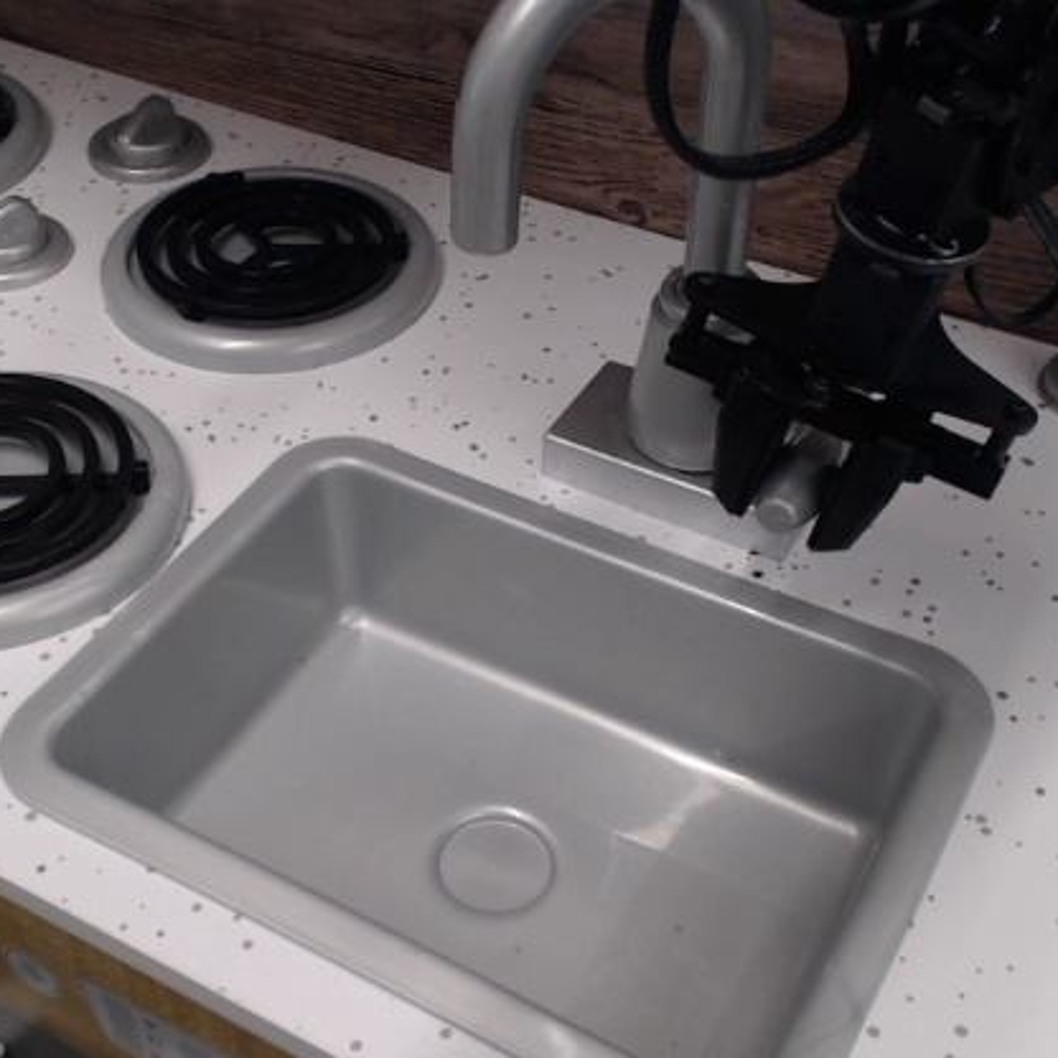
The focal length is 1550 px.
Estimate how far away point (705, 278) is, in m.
0.440
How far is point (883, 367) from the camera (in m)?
0.416
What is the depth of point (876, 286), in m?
0.401
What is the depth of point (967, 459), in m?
0.432
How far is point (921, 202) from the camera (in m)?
0.378
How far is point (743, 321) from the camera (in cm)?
43.1
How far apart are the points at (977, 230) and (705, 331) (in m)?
0.087
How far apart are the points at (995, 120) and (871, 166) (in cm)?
3.2
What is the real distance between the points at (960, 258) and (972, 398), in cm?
4.9
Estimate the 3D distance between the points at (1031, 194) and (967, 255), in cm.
2.1
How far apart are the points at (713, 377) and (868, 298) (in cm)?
6.0
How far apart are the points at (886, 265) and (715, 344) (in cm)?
7.3
